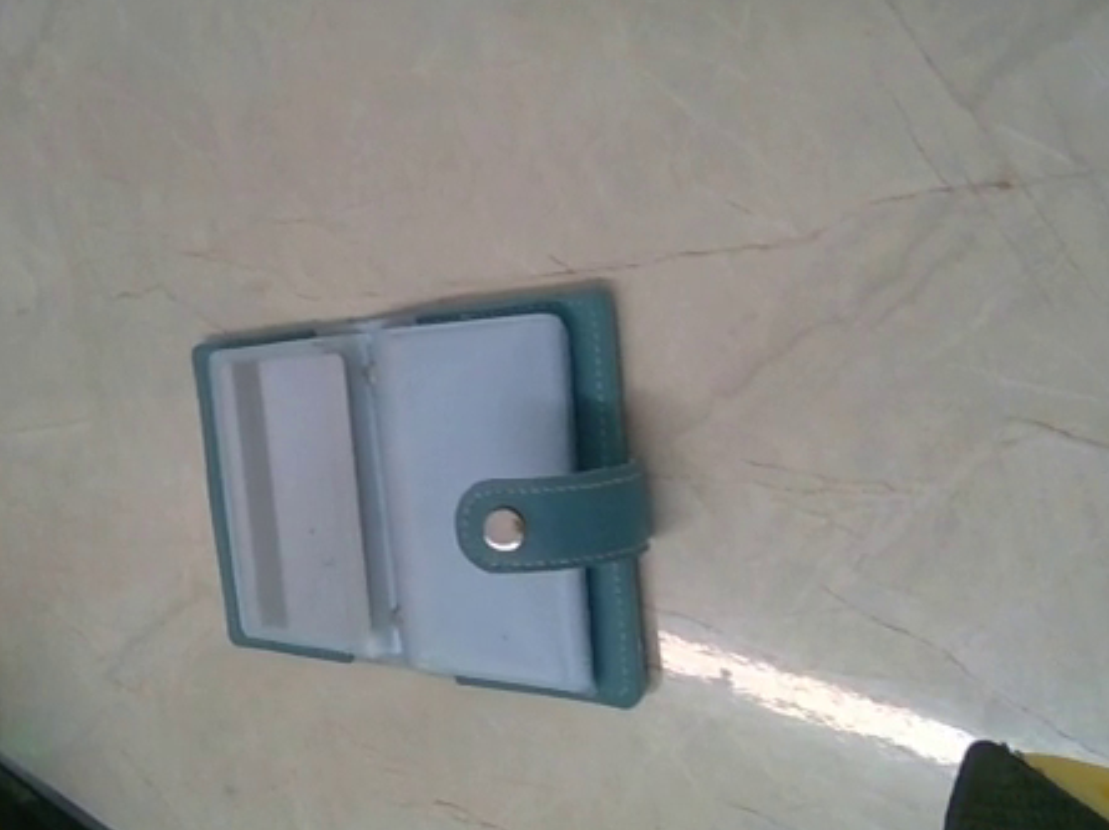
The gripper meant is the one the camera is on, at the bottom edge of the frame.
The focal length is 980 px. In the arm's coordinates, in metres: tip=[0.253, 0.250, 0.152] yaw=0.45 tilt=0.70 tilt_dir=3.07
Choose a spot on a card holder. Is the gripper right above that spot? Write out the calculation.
Card holder: pixel (422, 497)
Spot straight below the gripper: (874, 531)
Offset right in the image ≈ -0.117 m
Offset up in the image ≈ -0.003 m
Image right, in the arm's axes = (cos(yaw), sin(yaw)) = (cos(0.45), sin(0.45)) = (0.900, 0.435)
Image up, in the arm's axes = (-sin(yaw), cos(yaw)) = (-0.435, 0.900)
Move = offset right × image right + offset up × image up = -0.117 × (0.900, 0.435) + (-0.003) × (-0.435, 0.900) = (-0.104, -0.054) m
Goal = tip + move = (0.253, 0.250) + (-0.104, -0.054) = (0.149, 0.196) m
Distance to move = √((-0.104)² + (-0.054)²) = 0.117 m
Lined up (within 0.02 m)? 0.117 ≥ 0.02, so no
